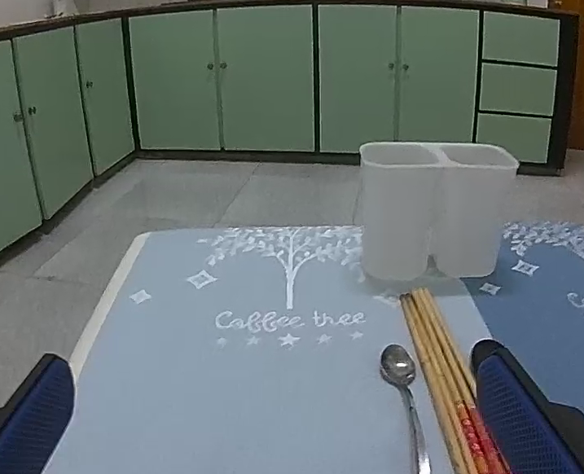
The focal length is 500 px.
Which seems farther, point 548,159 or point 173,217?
point 548,159

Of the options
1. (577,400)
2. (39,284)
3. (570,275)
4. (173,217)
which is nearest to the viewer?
(577,400)

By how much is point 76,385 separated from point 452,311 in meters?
0.33

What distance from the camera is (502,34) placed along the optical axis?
191.9 centimetres

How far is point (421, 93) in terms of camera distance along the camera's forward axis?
6.940 feet

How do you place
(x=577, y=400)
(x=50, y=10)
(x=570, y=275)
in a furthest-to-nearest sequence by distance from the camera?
(x=50, y=10) → (x=570, y=275) → (x=577, y=400)

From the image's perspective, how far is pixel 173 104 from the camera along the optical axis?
2.36 m

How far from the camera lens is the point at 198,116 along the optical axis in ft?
7.75

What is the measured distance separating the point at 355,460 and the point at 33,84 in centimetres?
175.3

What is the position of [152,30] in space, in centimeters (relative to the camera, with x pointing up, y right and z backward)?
(99.0, -66.8, -219.5)

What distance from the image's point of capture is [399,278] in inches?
19.55

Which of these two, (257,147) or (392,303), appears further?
(257,147)

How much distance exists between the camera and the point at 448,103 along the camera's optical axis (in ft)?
6.93

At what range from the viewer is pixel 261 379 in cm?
37.4

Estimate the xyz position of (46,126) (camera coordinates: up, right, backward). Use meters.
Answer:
(0.408, -0.921, -1.687)

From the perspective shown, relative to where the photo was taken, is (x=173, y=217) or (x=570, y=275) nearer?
(x=570, y=275)

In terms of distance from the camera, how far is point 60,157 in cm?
180.2

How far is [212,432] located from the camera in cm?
32.5

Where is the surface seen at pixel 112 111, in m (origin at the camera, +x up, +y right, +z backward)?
(0.585, -0.845, -2.201)

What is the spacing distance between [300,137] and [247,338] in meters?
1.99

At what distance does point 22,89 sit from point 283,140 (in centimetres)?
123.1

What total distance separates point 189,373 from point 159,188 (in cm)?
184.4

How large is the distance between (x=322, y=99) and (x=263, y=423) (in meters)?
2.04
